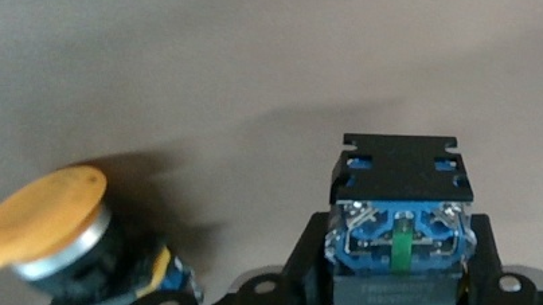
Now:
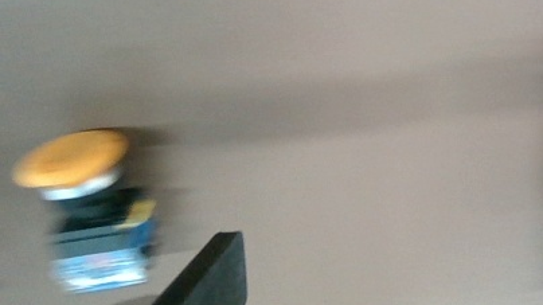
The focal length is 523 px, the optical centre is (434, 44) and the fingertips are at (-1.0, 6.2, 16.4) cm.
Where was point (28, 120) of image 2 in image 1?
out of view
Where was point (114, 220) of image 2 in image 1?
[119, 291]
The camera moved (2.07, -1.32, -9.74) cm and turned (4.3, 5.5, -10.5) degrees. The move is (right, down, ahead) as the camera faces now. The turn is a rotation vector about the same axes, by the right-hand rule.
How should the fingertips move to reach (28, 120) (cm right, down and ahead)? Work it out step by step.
In image 1: out of view, so can't triangulate
Estimated depth ≈ 25.7 cm
Right of the camera ≈ -20.2 cm
Down from the camera ≈ 3.8 cm
Offset = (right, down, depth) - fingertips = (-20.2, 3.8, 25.7) - (-1.0, 6.2, 16.4) = (-19.2, -2.4, 9.3) cm
Would closing now pinch that exact spot? no
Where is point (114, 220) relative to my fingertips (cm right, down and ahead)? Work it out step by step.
In image 1: (119, 291)
Lens distortion: small
Without the rotation = (119, 291) rotated by (-4.3, -5.5, 10.5) degrees = (-17, 286)
Disparity in x = -17 - 114 = -131 px
Pixels from centre = -17 - 434 = -451 px
Depth = (focal length × move right - pixels from centre × move ahead) / disparity = (523 × 2.07 - (-451) × (-9.74)) / (-131) = (1082.61 - 4392.74) / (-131) = -3310.13 / (-131) = 25.3 cm
Right of the camera ≈ -15.7 cm
Down from the camera ≈ 8.6 cm
Offset = (right, down, depth) - fingertips = (-15.7, 8.6, 25.3) - (-1.0, 6.2, 16.4) = (-14.7, 2.4, 8.9) cm
Would closing now pinch that exact spot? no
